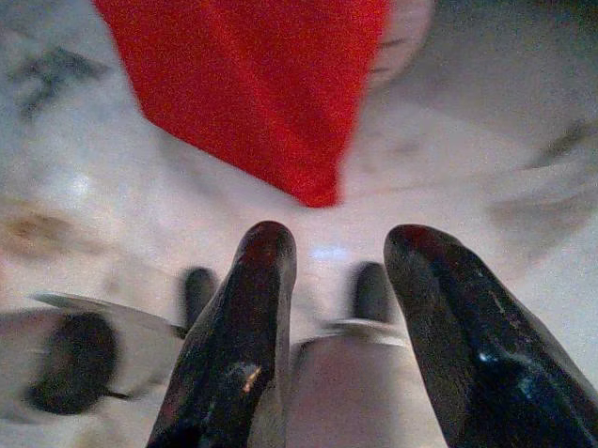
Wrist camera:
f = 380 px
farthest of the spot at [401, 35] and the spot at [447, 413]: The spot at [401, 35].
deeper object, the spot at [227, 45] vs the spot at [174, 219]: The spot at [174, 219].
less depth (the spot at [259, 139] vs the spot at [239, 276]): The spot at [239, 276].
the spot at [182, 28] range from camera: 38.7 centimetres.
